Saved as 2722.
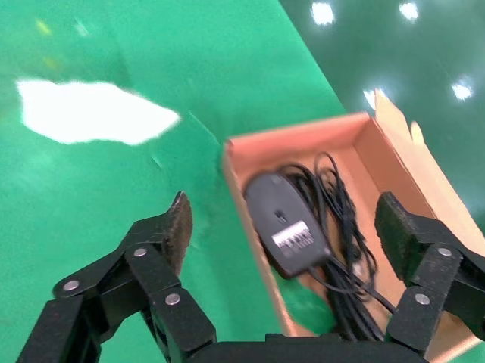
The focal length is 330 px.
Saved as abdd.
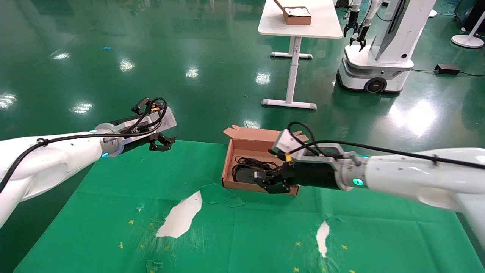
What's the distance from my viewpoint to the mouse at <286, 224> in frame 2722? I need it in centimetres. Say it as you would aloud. Thirty-two centimetres
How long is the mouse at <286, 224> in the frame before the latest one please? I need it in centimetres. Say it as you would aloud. Eleven centimetres
